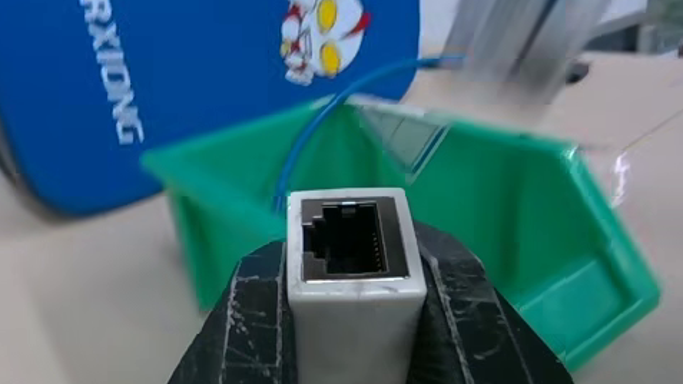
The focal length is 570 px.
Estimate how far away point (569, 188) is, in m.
0.188
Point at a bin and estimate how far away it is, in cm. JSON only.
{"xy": [520, 234], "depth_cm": 21.1}
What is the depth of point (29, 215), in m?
0.409
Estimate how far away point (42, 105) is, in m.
0.333
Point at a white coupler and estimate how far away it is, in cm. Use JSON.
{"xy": [352, 284], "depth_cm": 7.3}
